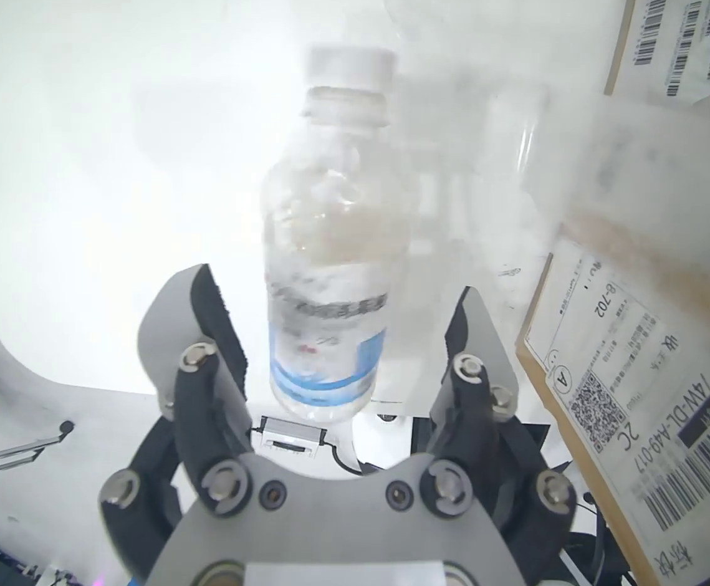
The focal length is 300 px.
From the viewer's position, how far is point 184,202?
172 mm

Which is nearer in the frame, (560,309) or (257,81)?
(257,81)

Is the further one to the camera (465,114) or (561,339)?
(561,339)

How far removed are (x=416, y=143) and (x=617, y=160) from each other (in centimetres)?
8.9

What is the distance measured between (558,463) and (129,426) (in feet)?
5.498

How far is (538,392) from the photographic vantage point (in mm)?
184

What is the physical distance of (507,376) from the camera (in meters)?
0.089

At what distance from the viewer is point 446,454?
6.7cm

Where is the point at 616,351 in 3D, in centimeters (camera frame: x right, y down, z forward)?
(11.1, 2.5, 12.6)

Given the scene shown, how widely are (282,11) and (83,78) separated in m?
0.113

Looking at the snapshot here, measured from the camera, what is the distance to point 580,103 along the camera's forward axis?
14.0cm

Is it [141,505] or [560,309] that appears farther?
[560,309]

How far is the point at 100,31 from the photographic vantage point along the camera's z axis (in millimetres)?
125

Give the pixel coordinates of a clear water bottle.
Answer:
[332,264]

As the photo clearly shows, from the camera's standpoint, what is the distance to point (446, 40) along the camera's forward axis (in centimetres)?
12.8

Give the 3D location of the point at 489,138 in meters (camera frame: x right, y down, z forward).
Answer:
(0.068, -0.079, 0.150)

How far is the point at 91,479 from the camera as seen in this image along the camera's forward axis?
4.939 feet

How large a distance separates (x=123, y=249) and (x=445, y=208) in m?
0.211
